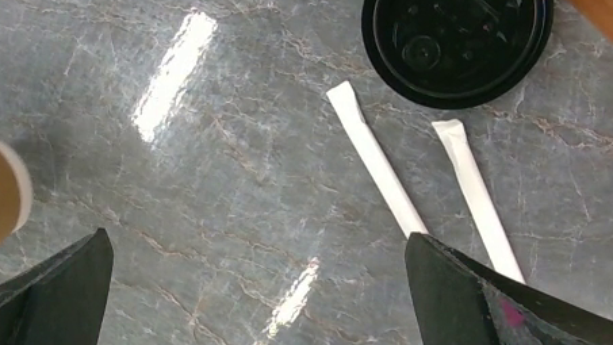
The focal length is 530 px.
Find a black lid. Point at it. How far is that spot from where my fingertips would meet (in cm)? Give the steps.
Where the fingertips would meet: pixel (257, 247), depth: about 14.9 cm
Black lid: pixel (458, 8), depth: about 27.5 cm
Forward = object depth - fingertip depth = 27.5 - 14.9 = 12.6 cm
Right of the fingertips: about 10.3 cm
Down from the fingertips: about -10.6 cm
Total distance = sqrt(forward^2 + right^2 + down^2) = sqrt(12.6^2 + 10.3^2 + (-10.6)^2) = 19.4 cm
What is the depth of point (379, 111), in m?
0.297
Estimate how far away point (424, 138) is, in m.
0.295
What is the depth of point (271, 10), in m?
0.301
